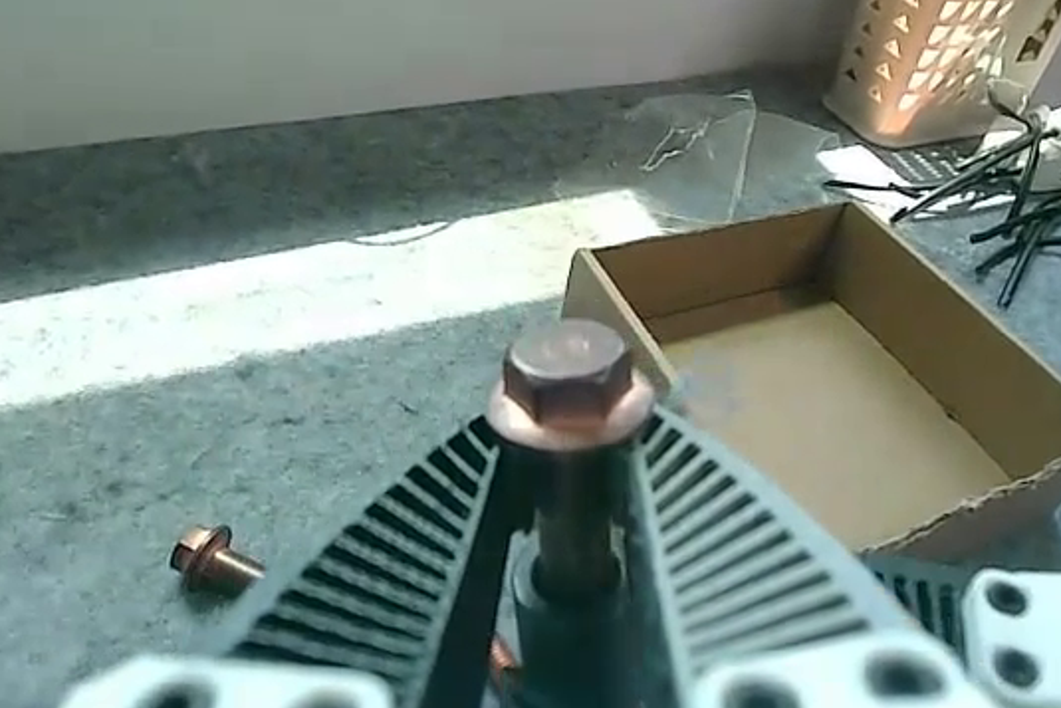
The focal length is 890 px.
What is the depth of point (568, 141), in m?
0.523
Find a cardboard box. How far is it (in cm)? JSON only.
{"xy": [861, 379], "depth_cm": 39.7}
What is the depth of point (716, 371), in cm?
38.6
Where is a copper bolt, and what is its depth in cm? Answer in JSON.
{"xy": [213, 568], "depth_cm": 26.9}
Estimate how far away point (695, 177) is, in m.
0.484
